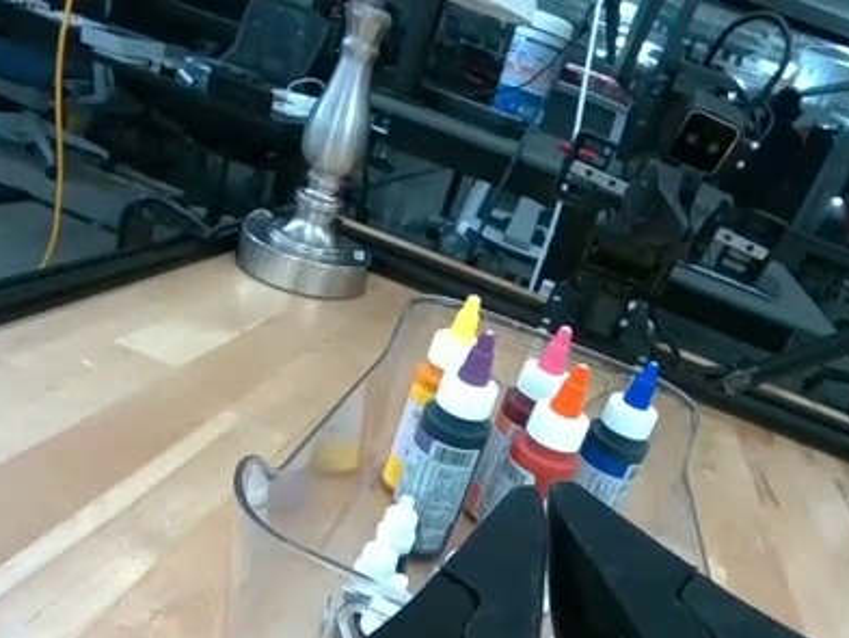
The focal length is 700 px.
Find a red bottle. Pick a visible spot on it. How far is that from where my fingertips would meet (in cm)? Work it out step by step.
Where the fingertips would meet: pixel (531, 518), depth ≈ 11.0 cm
Red bottle: pixel (543, 455), depth ≈ 34.1 cm
Forward = object depth - fingertip depth = 34.1 - 11.0 = 23.1 cm
Right of the fingertips ≈ 2.7 cm
Down from the fingertips ≈ 1.0 cm
Distance = √(forward² + right² + down²) = √(23.1² + 2.7² + 1.0²) = 23.3 cm
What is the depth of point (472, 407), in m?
0.334
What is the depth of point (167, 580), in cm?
29.8
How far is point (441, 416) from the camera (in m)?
0.337
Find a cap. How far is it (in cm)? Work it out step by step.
Pixel: (448, 355)
Edges: (433, 364), (479, 313)
Apparent size = √((479 - 433)² + (364 - 313)²) = 69 px
True size ≈ 3.7 cm
Distance = focal length × true size / apparent size = 700 × 3.7 / 69 = 37.5 cm
